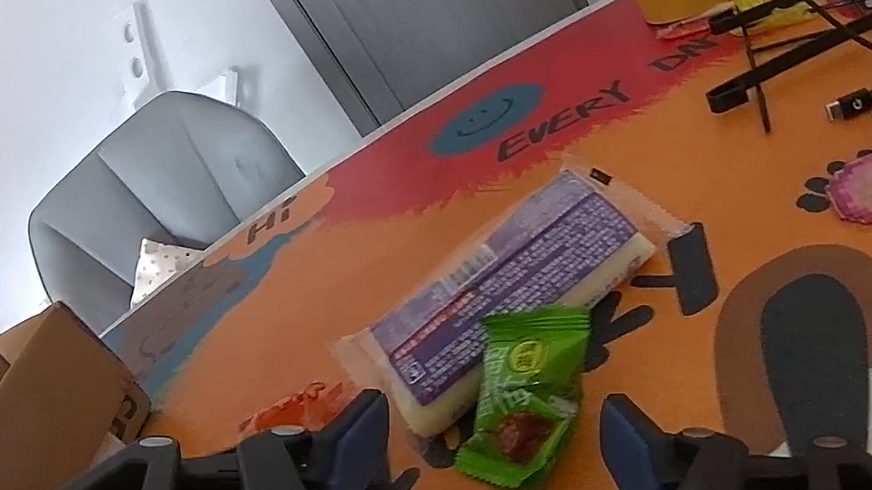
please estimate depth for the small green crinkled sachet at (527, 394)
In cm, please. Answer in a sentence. The small green crinkled sachet at (527, 394) lies at roughly 18.5 cm from the camera.
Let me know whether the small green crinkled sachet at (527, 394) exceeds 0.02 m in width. yes
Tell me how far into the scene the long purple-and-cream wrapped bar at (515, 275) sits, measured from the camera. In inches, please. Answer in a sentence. The distance between the lens and the long purple-and-cream wrapped bar at (515, 275) is 8.9 in.
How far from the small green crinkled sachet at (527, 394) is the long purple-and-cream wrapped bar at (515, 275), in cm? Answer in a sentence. A string stretched from the long purple-and-cream wrapped bar at (515, 275) to the small green crinkled sachet at (527, 394) would measure 5.4 cm.
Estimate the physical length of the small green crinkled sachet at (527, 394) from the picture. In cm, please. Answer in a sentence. The physical length of the small green crinkled sachet at (527, 394) comes to roughly 6.1 cm.
